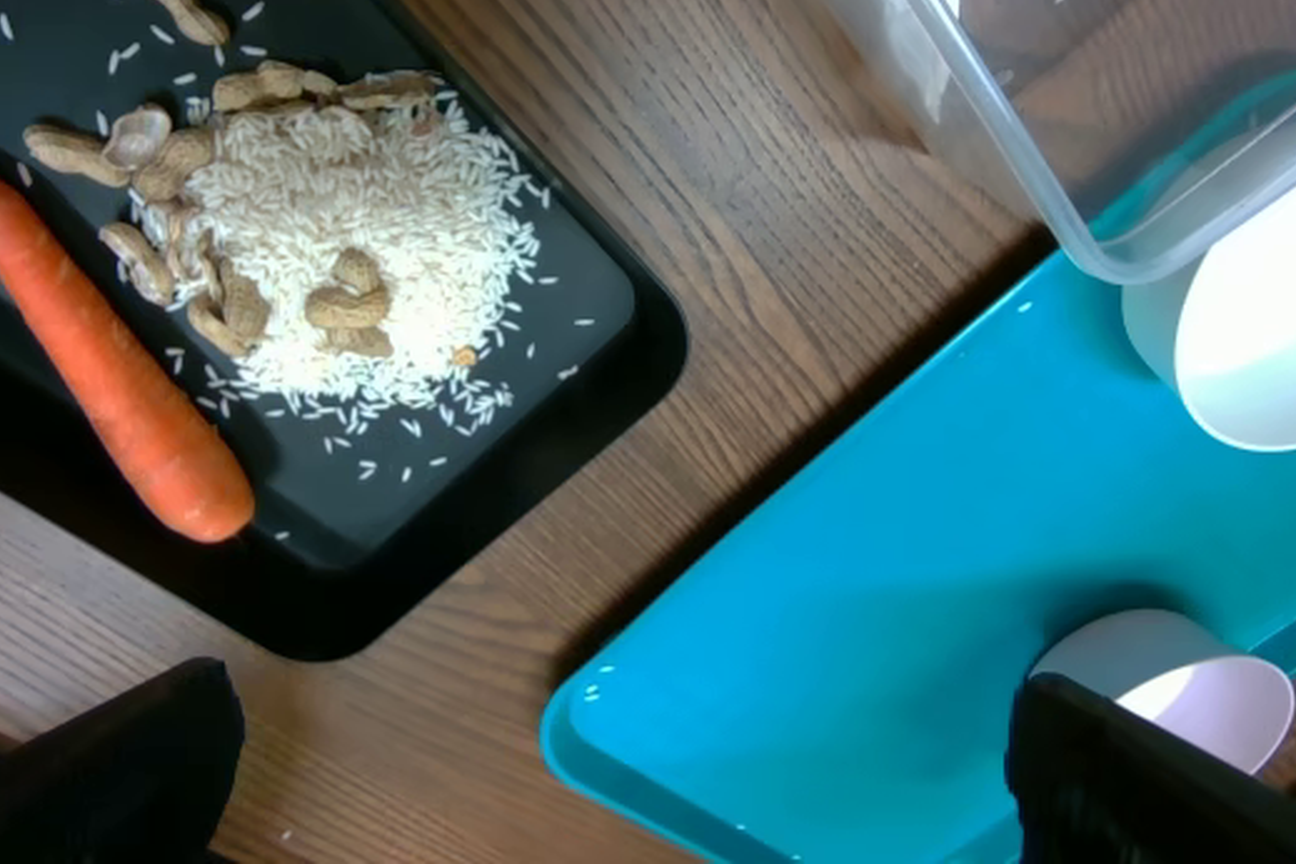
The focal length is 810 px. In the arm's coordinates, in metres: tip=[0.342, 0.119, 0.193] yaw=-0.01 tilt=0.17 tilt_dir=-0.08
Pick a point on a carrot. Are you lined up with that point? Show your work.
Carrot: pixel (101, 353)
Spot straight below the gripper: (530, 253)
Offset right in the image ≈ -0.133 m
Offset up in the image ≈ -0.022 m
Image right, in the arm's axes = (cos(yaw), sin(yaw)) = (cos(-0.01), sin(-0.01)) = (1.000, -0.010)
Image up, in the arm's axes = (-sin(yaw), cos(yaw)) = (0.010, 1.000)
Move = offset right × image right + offset up × image up = -0.133 × (1.000, -0.010) + (-0.022) × (0.010, 1.000) = (-0.133, -0.021) m
Goal = tip + move = (0.342, 0.119) + (-0.133, -0.021) = (0.209, 0.098) m
Distance to move = √((-0.133)² + (-0.021)²) = 0.135 m
Lined up (within 0.02 m)? 0.135 ≥ 0.02, so no
